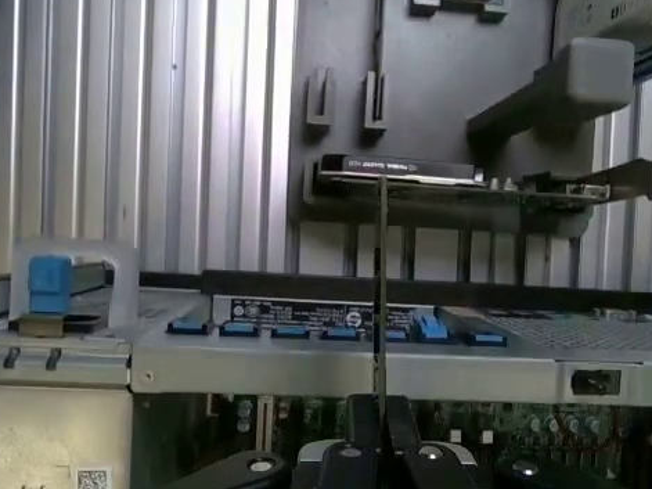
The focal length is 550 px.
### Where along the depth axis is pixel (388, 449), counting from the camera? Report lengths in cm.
The camera sees pixel (388, 449) at a depth of 12.0 centimeters.

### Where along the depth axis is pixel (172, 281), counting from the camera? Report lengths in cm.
The camera sees pixel (172, 281) at a depth of 35.3 centimeters.

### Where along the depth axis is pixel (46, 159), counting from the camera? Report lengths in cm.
The camera sees pixel (46, 159) at a depth of 35.1 centimeters.

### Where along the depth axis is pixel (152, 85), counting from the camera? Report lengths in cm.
The camera sees pixel (152, 85) at a depth of 35.6 centimeters.

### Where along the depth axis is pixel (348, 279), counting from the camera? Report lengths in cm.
The camera sees pixel (348, 279) at a depth of 35.3 centimeters.

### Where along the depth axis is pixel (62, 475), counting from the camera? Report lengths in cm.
The camera sees pixel (62, 475) at a depth of 19.5 centimeters.

